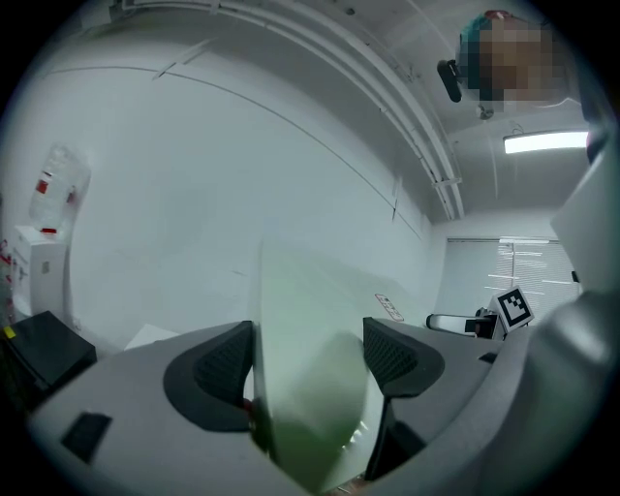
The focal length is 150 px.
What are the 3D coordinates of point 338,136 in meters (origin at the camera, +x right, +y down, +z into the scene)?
(0.258, -0.987, 1.092)

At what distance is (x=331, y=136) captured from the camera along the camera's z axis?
1.05 metres

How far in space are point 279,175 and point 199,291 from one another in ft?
2.69

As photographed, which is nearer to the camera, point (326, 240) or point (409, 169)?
point (326, 240)

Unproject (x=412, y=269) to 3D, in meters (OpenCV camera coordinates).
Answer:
(1.404, 0.299, 1.747)

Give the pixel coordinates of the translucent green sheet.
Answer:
(312,387)

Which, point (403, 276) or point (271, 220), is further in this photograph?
point (403, 276)

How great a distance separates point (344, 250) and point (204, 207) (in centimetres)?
97.7

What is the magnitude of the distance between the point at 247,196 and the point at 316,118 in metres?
0.90

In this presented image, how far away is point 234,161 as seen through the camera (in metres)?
0.72

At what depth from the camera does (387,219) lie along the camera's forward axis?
55.78 inches

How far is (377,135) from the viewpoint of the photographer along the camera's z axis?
1.39 metres

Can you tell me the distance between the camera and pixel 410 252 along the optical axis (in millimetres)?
1701

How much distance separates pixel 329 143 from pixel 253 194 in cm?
77.2

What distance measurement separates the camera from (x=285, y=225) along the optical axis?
0.89m

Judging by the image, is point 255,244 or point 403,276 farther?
point 403,276

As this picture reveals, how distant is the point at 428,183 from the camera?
211.8 cm

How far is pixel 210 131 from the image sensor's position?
63.1 centimetres
